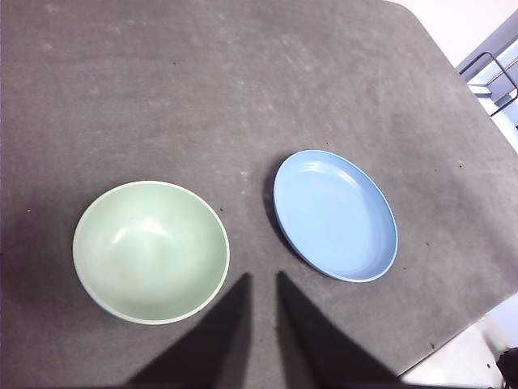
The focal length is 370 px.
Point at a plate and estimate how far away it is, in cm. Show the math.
Pixel: (335, 218)
Opposite edges: (282, 163), (387, 269)
Apparent span = √((387 - 282)² + (269 - 163)²) = 149 px
True span ≈ 19.8 cm
Distance from the camera = focal length · true span / apparent span = 370 · 19.8 / 149 = 49.2 cm
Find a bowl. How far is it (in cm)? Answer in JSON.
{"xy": [151, 251], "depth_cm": 37.2}
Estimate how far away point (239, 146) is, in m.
0.513
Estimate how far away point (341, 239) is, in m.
0.504
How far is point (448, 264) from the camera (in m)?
0.588
